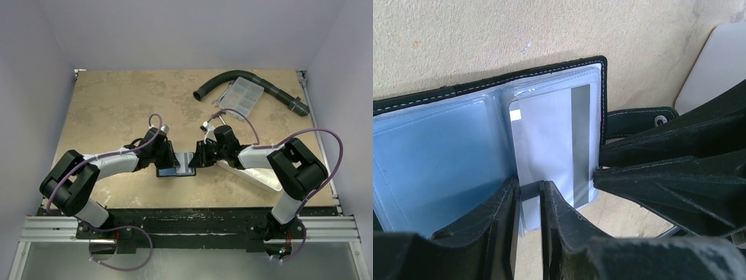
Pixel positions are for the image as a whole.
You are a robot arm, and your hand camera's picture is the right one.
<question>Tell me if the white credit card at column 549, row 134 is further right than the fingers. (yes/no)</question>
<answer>Yes.</answer>
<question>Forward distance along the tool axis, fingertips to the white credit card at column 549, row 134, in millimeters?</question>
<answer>~17 millimeters.</answer>
